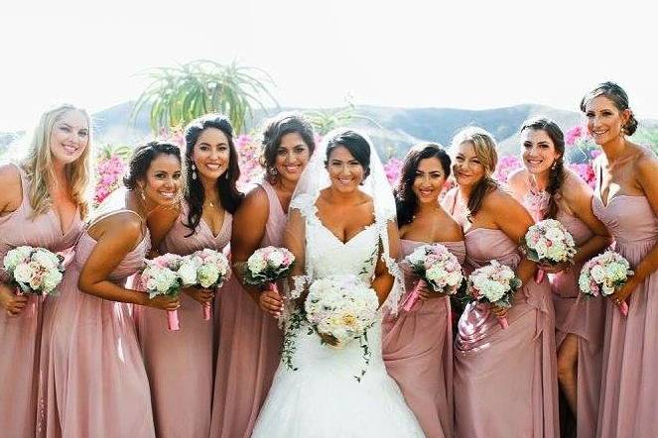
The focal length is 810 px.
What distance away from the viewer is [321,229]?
19.9ft

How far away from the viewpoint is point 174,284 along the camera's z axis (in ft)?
18.4

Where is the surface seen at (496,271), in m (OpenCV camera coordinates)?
(1.27, 0.39, 6.10)

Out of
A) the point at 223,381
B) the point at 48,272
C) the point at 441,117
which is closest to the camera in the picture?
the point at 48,272

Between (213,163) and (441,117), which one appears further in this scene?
(441,117)

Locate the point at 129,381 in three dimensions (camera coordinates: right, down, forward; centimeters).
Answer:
(-144, 117, 583)

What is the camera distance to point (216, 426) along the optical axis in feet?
21.0

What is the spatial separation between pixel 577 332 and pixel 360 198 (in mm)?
2094

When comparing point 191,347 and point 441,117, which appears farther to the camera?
point 441,117

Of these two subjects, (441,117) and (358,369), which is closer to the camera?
(358,369)

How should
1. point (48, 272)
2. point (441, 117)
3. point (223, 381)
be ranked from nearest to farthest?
point (48, 272) → point (223, 381) → point (441, 117)

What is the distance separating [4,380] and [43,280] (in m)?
0.96

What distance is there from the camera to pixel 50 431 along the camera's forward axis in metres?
5.78

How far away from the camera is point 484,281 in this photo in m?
6.04

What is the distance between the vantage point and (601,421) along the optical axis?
20.8ft

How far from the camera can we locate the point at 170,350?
20.2ft

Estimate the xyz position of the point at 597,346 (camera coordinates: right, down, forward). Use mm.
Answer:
(2181, 1034, 6551)

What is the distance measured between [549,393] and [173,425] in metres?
2.96

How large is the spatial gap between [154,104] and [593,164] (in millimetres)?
8644

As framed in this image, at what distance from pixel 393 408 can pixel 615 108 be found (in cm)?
287

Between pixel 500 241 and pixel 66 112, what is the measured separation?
3.47 meters

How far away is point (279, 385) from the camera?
5.85 meters

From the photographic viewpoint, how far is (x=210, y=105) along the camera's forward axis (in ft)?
44.5
